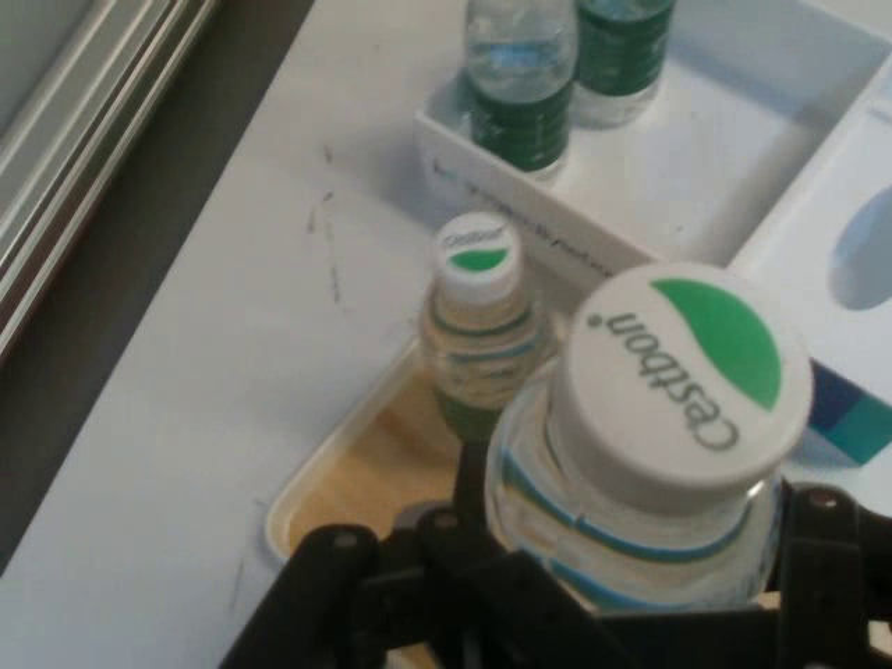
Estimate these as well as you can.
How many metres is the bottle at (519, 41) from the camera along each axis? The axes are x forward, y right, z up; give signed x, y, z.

0.424, 0.036, 0.147

